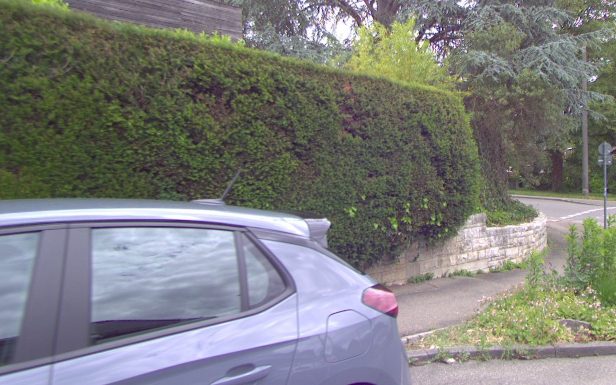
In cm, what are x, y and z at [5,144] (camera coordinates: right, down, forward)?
(-233, -36, 424)

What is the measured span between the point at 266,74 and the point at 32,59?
207 centimetres

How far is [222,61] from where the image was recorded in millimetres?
5184

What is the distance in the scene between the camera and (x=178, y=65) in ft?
16.4

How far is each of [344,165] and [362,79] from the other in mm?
1104

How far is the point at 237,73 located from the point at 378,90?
1934mm

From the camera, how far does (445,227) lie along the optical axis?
7298 millimetres

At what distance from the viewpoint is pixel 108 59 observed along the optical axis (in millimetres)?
4655

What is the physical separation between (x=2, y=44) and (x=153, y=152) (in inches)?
54.0

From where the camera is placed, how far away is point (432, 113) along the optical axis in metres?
6.92

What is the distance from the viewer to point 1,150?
4.23 m

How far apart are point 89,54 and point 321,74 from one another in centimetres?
244

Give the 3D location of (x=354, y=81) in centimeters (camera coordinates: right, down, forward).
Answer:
(59, -132, 618)

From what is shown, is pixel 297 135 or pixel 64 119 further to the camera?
pixel 297 135

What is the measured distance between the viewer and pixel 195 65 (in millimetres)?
5022

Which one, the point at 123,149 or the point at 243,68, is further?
the point at 243,68

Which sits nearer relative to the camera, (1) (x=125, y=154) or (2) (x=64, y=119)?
(2) (x=64, y=119)

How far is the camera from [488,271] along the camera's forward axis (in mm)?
8154

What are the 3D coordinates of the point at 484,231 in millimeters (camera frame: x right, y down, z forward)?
(3031, 641, 8263)

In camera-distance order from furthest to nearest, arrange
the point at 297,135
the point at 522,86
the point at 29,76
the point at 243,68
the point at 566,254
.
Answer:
the point at 522,86
the point at 566,254
the point at 297,135
the point at 243,68
the point at 29,76

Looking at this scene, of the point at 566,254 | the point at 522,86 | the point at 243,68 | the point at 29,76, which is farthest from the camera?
the point at 522,86

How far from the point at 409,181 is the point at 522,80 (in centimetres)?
460

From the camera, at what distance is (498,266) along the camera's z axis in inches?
332
